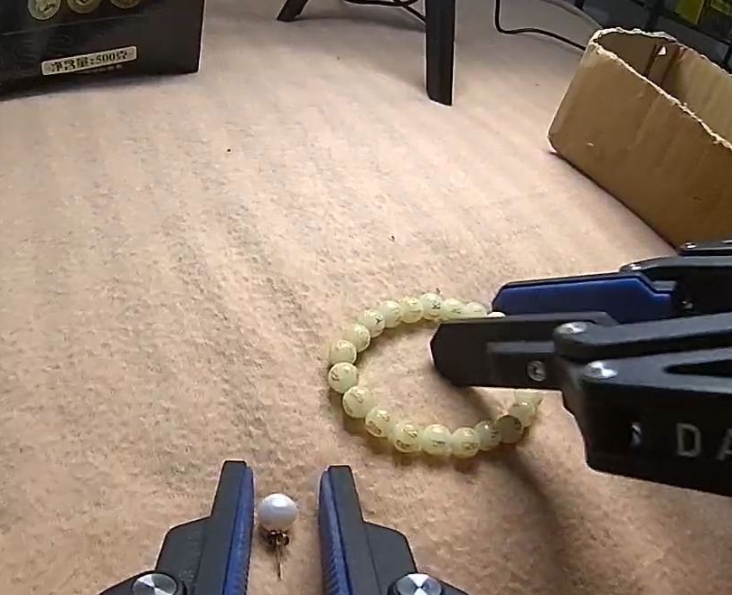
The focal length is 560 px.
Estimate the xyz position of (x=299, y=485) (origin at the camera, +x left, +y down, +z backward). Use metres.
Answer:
(0.014, 0.042, -0.120)

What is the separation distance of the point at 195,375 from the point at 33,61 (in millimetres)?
187

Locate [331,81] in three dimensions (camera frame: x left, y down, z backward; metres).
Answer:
(0.015, -0.110, -0.270)

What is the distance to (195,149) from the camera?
20.3cm

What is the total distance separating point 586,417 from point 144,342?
10.8 cm

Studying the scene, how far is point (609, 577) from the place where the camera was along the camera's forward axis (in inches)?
4.70

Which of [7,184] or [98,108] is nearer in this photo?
[7,184]

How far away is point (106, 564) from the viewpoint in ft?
0.316

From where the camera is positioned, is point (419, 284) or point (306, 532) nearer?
point (306, 532)

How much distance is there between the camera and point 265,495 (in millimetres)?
117

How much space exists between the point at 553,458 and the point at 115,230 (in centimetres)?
14.7

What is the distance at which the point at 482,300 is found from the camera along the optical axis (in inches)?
6.97

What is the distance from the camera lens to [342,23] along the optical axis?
1.132 ft

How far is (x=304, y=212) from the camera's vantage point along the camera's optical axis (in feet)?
0.615

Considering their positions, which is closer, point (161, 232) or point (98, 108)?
point (161, 232)

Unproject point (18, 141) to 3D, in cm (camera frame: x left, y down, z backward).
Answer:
(13.8, -6.7, -18.8)

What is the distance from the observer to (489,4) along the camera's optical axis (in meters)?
0.481

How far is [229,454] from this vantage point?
0.121 metres

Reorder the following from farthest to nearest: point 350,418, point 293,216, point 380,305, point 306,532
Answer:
point 293,216 > point 380,305 > point 350,418 > point 306,532

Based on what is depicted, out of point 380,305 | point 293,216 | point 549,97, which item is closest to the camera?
point 380,305

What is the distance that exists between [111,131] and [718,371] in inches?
8.56

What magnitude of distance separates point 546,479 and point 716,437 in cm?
7.2

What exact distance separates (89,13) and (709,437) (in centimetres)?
26.9
